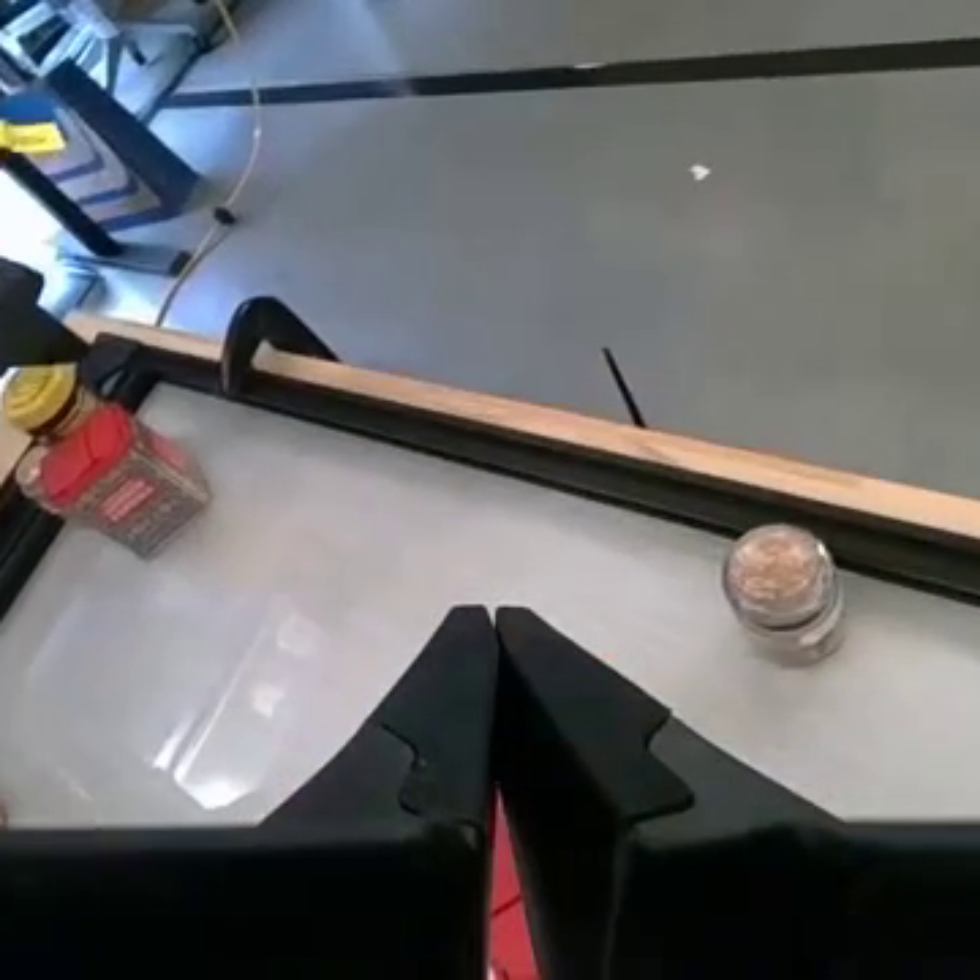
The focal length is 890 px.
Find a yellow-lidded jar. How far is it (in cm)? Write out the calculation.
Location: (47, 406)
Endpoints: (1, 401), (93, 401)
Span in pixels = 93 - 1 = 92 px
Actual span ≈ 5.4 cm
Depth = focal length × actual span / span in pixels = 890 × 5.4 / 92 = 52.2 cm
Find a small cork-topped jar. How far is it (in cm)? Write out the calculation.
Location: (777, 573)
Endpoints: (737, 619), (835, 570)
Span in pixels = √((835 - 737)² + (619 - 570)²) = 110 px
Actual span ≈ 3.8 cm
Depth = focal length × actual span / span in pixels = 890 × 3.8 / 110 = 30.7 cm
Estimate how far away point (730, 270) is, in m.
1.557
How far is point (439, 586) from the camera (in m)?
0.464
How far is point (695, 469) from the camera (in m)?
0.411
